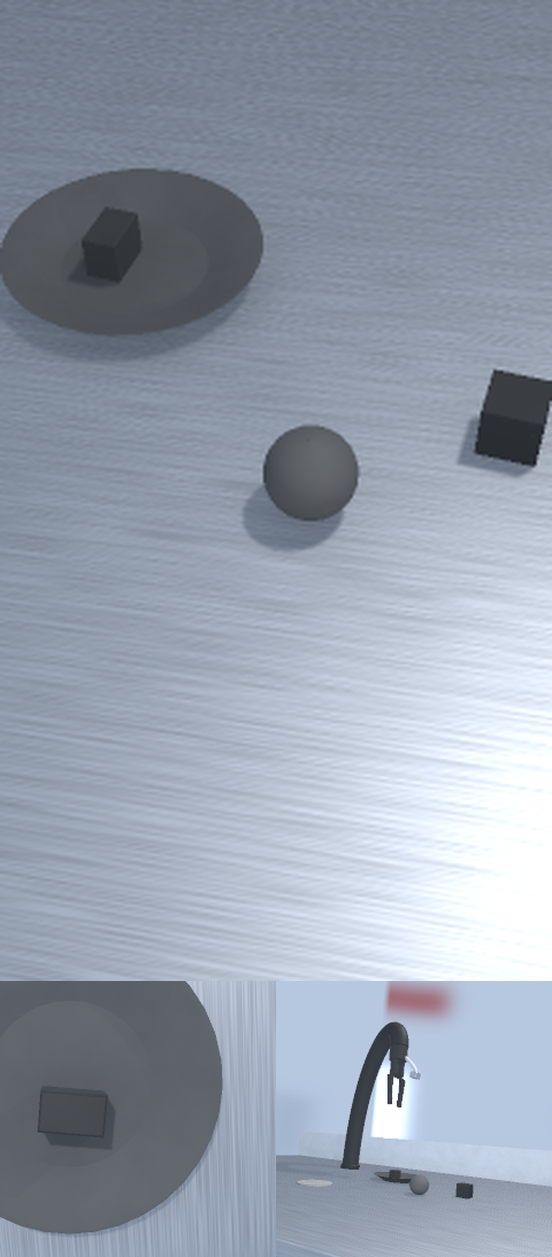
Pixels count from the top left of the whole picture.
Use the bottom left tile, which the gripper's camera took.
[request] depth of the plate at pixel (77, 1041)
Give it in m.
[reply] That's 0.384 m.
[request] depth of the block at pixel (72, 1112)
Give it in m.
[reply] That's 0.355 m.
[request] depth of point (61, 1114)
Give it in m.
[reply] That's 0.355 m.
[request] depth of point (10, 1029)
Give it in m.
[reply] That's 0.377 m.
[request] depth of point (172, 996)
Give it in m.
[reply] That's 0.374 m.
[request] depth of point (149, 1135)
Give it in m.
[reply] That's 0.394 m.
